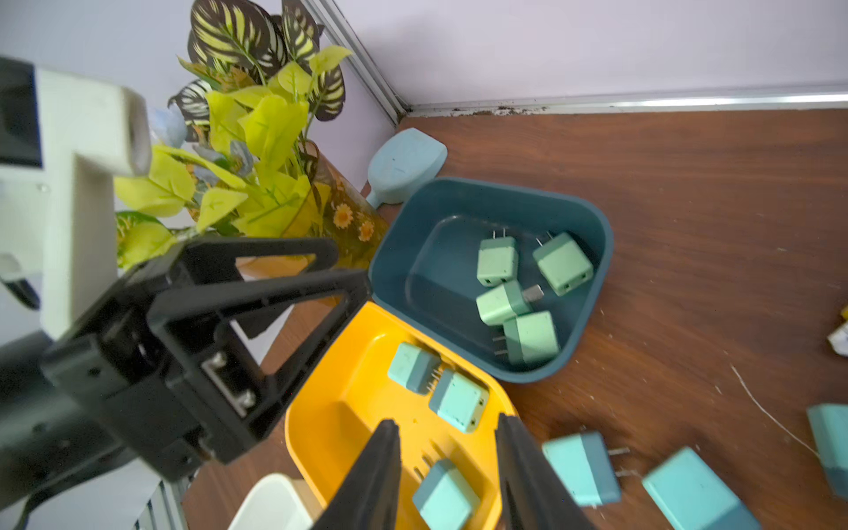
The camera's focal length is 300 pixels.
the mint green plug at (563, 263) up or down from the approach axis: down
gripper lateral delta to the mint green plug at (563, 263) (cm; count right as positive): 12
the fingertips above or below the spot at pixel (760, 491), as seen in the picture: above
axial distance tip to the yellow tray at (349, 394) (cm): 21
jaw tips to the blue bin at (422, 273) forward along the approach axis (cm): 31
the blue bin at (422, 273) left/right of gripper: left
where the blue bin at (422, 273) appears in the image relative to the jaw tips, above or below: above
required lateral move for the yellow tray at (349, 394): left
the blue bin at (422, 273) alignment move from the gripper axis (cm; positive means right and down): (-2, 11)
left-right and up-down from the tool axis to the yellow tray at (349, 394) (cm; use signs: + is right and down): (-11, 22)
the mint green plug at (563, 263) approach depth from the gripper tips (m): 0.20
